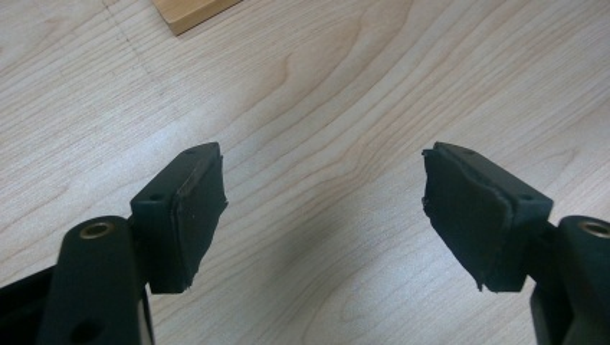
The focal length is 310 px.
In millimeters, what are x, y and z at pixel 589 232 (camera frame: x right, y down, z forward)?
(60, 13, 66)

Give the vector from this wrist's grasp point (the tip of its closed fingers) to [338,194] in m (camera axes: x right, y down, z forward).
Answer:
(0.012, 0.016, 0.051)

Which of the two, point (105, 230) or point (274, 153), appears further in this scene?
point (274, 153)

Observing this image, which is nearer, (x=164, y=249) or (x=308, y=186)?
(x=164, y=249)

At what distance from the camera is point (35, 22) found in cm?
17.8

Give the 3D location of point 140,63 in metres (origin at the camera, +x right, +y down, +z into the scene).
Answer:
(-0.092, -0.061, 0.173)

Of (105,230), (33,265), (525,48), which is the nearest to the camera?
(105,230)

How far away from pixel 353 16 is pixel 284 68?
0.175 feet

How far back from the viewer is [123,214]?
0.154 meters

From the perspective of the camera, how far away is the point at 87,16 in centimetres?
18.0

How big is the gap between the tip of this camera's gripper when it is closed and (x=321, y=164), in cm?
5.5

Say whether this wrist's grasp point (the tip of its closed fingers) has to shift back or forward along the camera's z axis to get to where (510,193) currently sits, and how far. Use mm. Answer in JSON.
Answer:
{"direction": "back", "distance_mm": 36}

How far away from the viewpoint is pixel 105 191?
6.15 inches

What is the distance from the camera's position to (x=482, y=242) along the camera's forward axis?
0.079 metres

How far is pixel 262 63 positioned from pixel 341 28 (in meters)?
0.051

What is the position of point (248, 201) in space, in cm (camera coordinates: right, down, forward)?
(-2.9, 1.5, 15.7)

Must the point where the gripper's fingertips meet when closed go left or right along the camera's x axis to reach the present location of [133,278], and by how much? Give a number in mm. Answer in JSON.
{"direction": "left", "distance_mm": 37}

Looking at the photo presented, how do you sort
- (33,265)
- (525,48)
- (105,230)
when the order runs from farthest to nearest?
(525,48), (33,265), (105,230)

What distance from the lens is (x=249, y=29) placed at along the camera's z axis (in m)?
0.180

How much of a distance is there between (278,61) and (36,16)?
142 mm

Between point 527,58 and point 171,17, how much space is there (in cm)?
20.3

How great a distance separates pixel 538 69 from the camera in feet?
0.587

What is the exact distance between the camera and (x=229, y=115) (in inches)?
6.59

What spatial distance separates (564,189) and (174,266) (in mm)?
190

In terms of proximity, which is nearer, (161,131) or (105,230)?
(105,230)

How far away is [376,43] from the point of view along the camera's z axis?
18.0 centimetres

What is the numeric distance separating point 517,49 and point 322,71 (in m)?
0.116
